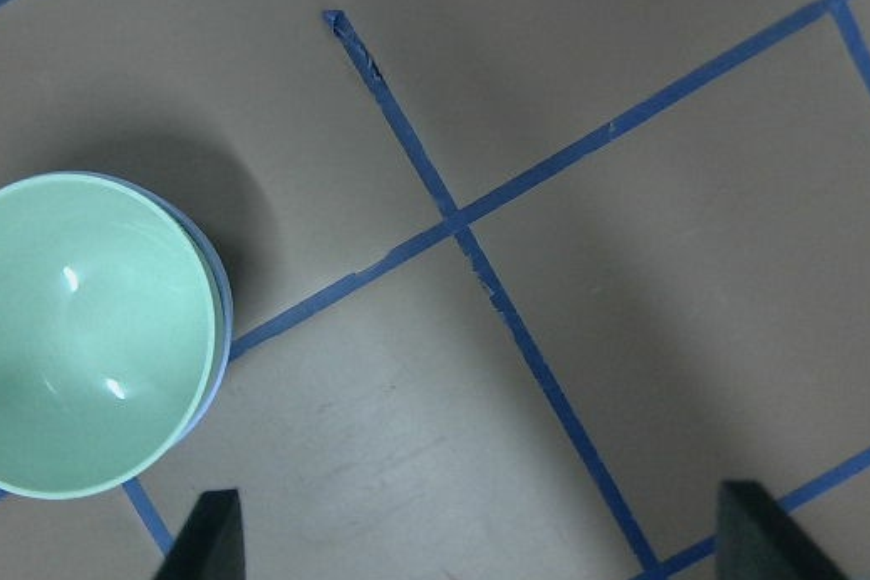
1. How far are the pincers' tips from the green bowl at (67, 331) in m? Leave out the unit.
0.336
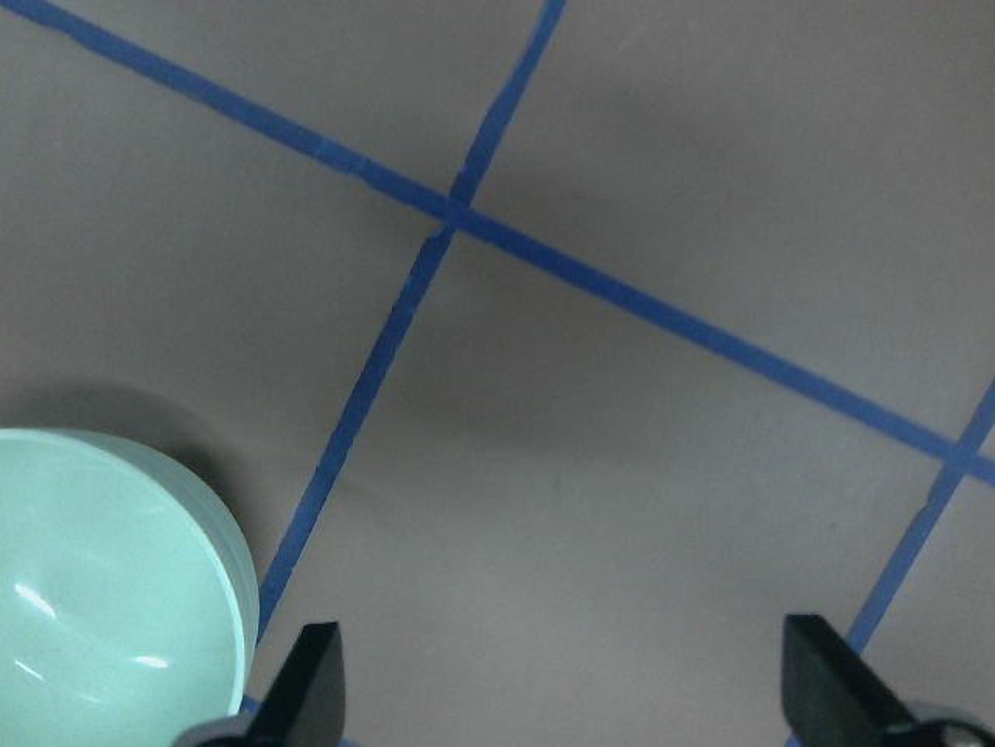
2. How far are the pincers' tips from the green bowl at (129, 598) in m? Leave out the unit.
0.234
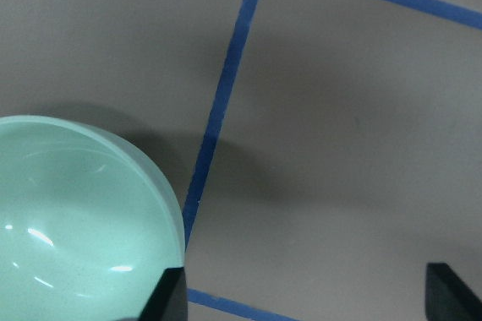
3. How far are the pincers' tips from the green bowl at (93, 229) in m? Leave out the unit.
0.164
